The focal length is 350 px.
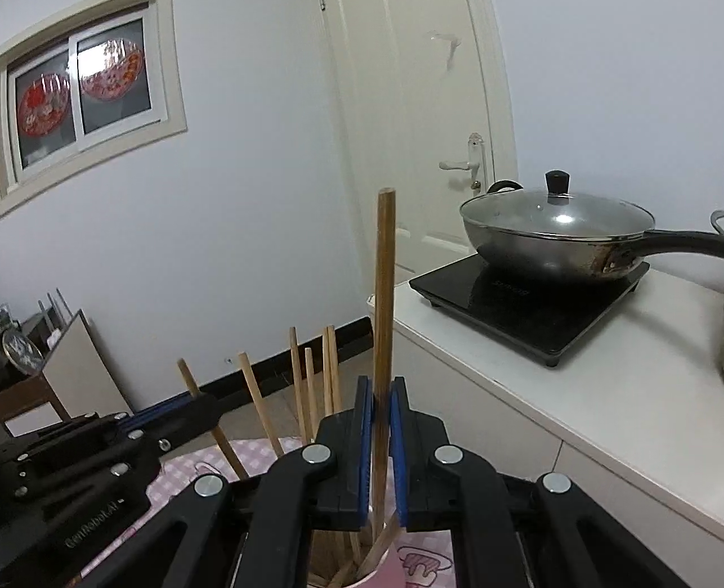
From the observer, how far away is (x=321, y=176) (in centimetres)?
157.4

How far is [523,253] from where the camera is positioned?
409 millimetres

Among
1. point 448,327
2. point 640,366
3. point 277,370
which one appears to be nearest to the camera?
point 640,366

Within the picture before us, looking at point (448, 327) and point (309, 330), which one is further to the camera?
point (309, 330)

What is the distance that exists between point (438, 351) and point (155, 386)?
1.563 m

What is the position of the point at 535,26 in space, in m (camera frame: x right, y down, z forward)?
(0.377, -0.604, 0.531)

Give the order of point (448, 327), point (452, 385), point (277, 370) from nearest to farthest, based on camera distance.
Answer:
point (452, 385) < point (448, 327) < point (277, 370)

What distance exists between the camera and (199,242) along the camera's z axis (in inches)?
55.45

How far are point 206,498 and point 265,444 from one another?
1.354ft

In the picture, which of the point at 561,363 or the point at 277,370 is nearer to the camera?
the point at 561,363

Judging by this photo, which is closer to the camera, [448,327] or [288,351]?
[448,327]

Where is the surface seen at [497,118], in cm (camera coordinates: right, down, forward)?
(33.6, -44.4, 74.8)

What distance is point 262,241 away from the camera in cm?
154.2

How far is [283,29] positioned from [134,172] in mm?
927

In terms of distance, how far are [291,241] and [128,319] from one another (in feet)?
2.832

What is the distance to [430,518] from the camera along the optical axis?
0.213 feet

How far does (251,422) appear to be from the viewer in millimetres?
1470

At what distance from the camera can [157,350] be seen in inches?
56.51

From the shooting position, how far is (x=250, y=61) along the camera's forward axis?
4.080 feet

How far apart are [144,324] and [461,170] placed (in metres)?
1.449

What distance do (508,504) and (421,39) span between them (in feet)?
3.751

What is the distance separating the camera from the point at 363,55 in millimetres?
1122

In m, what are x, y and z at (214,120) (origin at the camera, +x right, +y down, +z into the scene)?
(-0.640, -0.749, 1.273)
